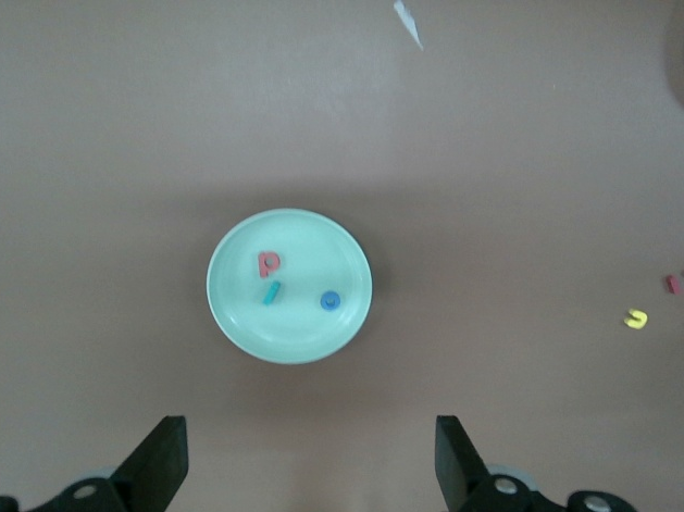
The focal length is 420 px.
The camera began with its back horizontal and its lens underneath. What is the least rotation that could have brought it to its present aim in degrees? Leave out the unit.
17
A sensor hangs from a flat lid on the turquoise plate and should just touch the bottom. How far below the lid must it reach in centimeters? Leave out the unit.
2
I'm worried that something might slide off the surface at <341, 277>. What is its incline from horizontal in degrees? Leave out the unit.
7
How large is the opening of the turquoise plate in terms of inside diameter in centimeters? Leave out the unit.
19
